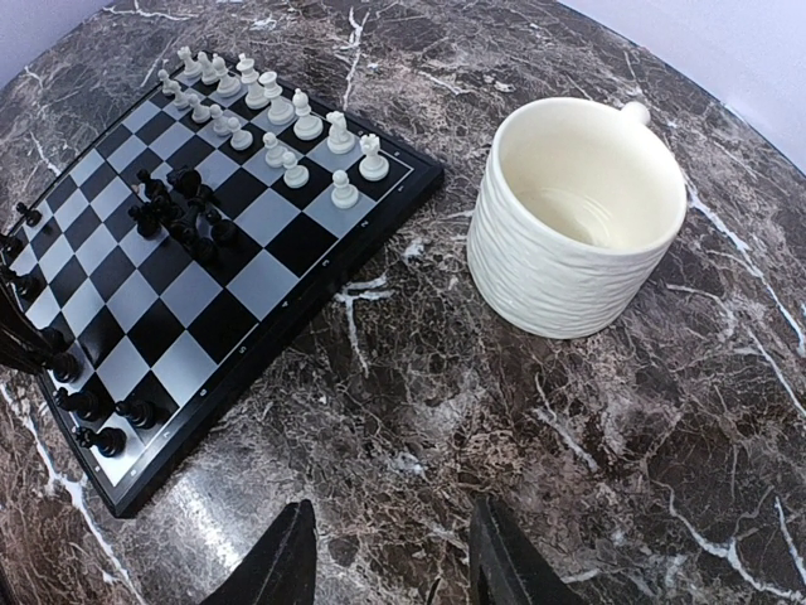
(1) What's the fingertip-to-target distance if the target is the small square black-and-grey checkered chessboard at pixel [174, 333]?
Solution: Approx. 18.4 cm.
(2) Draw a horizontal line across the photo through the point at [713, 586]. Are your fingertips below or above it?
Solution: Above.
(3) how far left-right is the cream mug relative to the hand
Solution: Right: 10.6 cm.
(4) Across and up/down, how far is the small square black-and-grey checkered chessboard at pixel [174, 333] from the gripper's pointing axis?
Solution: Left: 12.5 cm, then down: 2.5 cm.
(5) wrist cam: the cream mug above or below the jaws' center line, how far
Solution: Up: 3.6 cm.
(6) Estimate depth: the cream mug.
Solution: Approx. 22.5 cm.
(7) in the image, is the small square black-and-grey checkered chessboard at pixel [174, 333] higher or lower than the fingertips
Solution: Higher.
